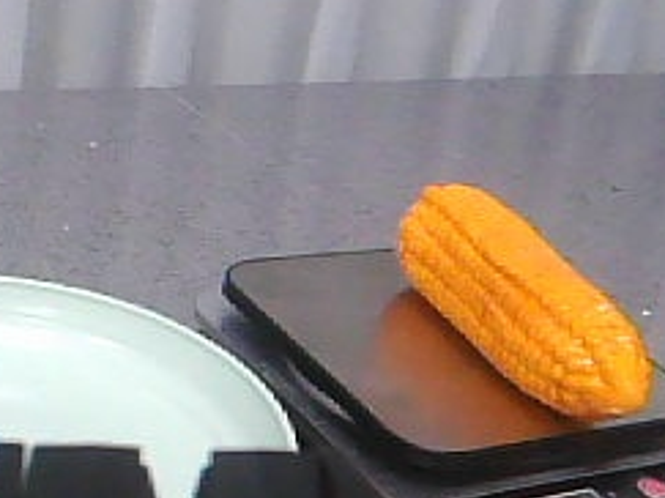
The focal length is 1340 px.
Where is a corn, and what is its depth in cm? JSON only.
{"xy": [551, 332], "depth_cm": 45.5}
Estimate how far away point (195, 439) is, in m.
0.47
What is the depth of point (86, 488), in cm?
10.8
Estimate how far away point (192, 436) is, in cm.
46.7
